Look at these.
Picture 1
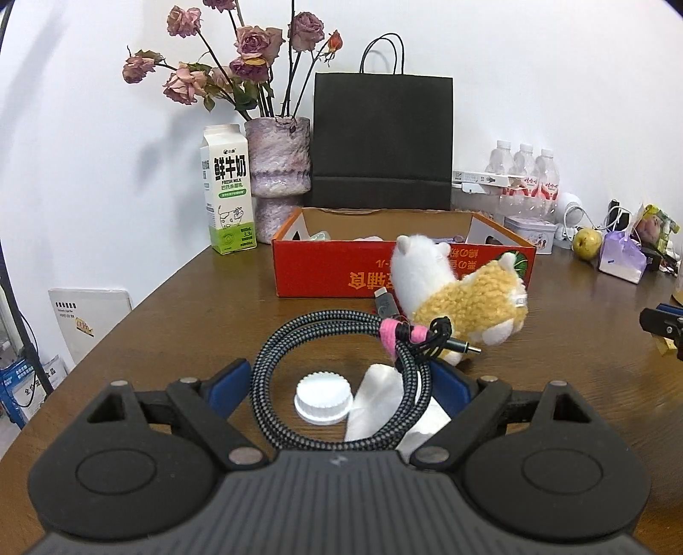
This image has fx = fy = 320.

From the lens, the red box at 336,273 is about 36.3 centimeters away.
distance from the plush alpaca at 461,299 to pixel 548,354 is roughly 13.5 centimeters
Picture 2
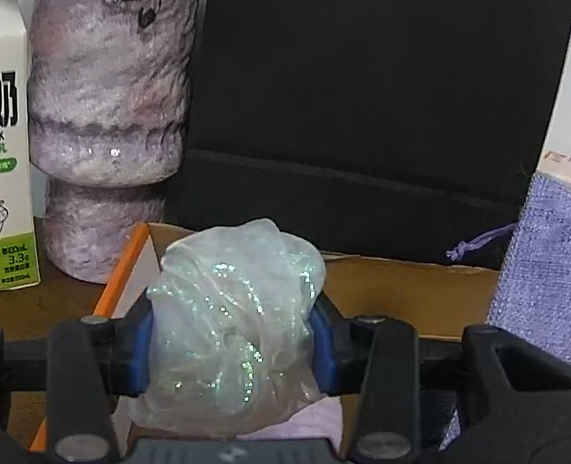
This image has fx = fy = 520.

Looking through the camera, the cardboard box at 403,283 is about 38.2 centimeters away.
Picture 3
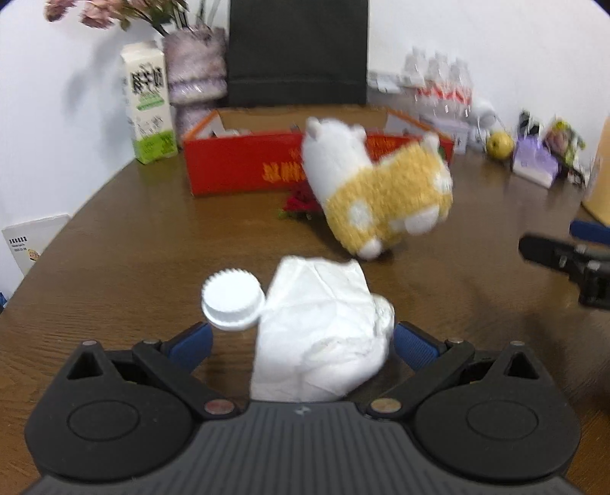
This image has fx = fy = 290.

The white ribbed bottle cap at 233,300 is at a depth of 16.6 centimeters.
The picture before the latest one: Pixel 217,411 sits 11.9 centimeters from the camera.
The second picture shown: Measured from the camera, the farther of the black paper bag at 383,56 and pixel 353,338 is the black paper bag at 383,56.
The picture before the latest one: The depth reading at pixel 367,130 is 34.2 centimeters.
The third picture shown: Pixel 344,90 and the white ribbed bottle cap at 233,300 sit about 45.5 centimeters from each other.
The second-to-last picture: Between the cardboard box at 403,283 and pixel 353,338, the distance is 27.7 centimeters.
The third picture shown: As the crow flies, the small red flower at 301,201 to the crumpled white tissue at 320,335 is 15.4 centimeters.
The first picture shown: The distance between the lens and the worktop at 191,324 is 32.1 centimeters.
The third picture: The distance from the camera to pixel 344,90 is 45.8 centimeters.
